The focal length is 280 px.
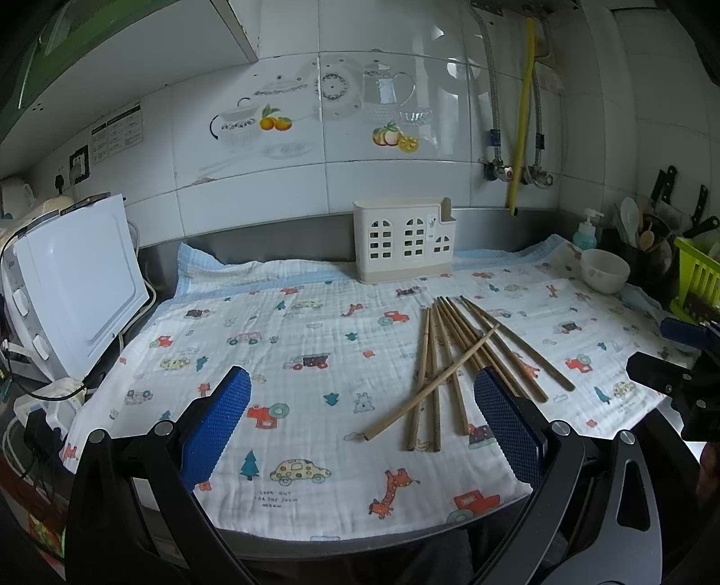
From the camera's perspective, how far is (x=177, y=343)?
356 millimetres

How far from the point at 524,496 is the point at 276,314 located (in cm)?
40.4

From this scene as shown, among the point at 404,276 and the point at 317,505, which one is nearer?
the point at 317,505

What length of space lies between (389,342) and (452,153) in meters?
0.448

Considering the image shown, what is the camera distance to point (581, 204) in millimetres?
548

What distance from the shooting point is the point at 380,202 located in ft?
1.678

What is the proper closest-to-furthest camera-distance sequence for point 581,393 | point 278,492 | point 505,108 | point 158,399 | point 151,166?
point 278,492 < point 581,393 < point 158,399 < point 151,166 < point 505,108

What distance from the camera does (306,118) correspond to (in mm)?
461

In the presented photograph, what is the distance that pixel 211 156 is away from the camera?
45.4 centimetres

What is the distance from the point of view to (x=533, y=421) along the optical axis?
0.218 ft

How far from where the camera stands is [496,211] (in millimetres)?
592

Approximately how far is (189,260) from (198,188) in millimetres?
153

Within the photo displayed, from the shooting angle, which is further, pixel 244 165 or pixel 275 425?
pixel 244 165

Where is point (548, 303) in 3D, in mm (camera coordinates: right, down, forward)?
(326, 21, 406)

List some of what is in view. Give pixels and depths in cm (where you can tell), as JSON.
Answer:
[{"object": "white bowl", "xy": [605, 270]}, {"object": "white appliance", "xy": [81, 279]}, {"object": "white utensil holder", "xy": [403, 241], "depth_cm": 48.0}, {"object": "cartoon-print cloth", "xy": [293, 342], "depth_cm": 35.8}]

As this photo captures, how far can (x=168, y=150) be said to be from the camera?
0.421 metres

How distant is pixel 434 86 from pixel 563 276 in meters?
0.501

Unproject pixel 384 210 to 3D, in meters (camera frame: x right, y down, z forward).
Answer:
(0.035, -0.133, 0.444)
